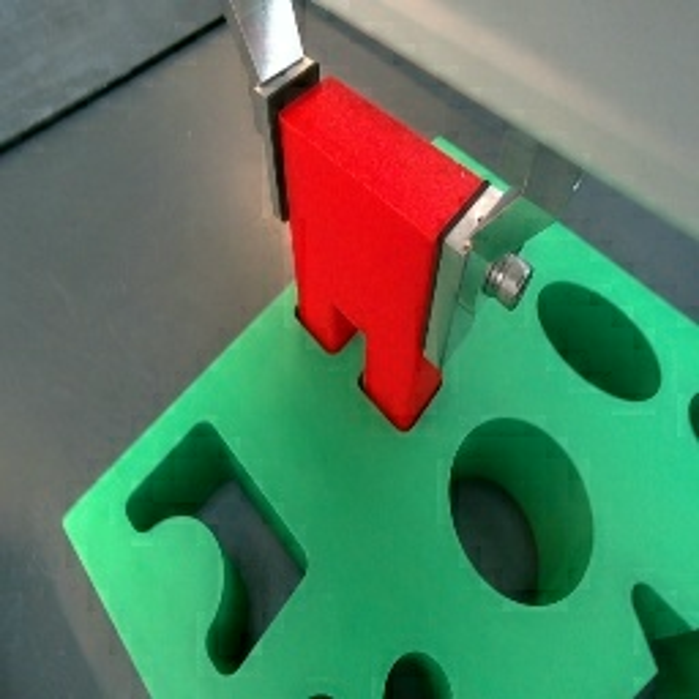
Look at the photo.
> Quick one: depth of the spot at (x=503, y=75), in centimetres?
7.2 centimetres
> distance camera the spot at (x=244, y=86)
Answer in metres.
0.338 metres
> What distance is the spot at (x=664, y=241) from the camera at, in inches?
10.9 inches
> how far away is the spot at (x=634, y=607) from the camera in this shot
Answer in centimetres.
15.1 centimetres
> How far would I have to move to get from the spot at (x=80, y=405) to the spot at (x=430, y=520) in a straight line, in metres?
0.184 metres
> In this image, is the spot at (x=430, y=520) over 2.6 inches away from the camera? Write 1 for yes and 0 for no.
1
